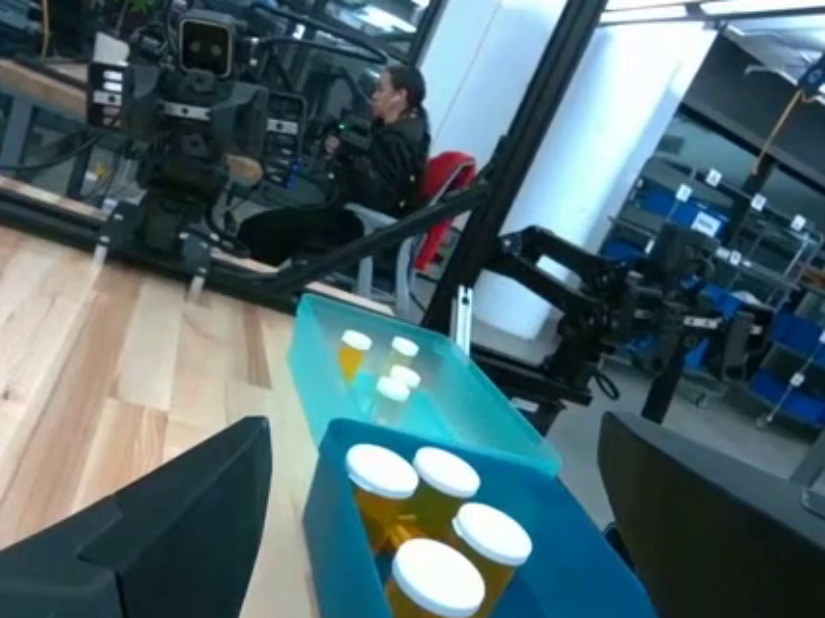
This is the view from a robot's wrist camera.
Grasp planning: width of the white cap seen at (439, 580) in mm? The true width of the white cap seen at (439, 580) is 45 millimetres.
